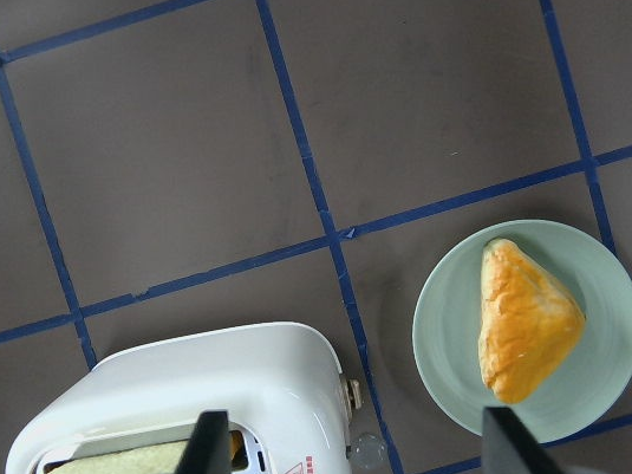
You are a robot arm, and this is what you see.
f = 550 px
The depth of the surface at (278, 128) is 49 cm.
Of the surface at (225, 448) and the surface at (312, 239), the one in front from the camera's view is the surface at (225, 448).
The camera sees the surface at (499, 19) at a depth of 47 cm.
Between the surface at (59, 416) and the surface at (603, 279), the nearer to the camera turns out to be the surface at (59, 416).
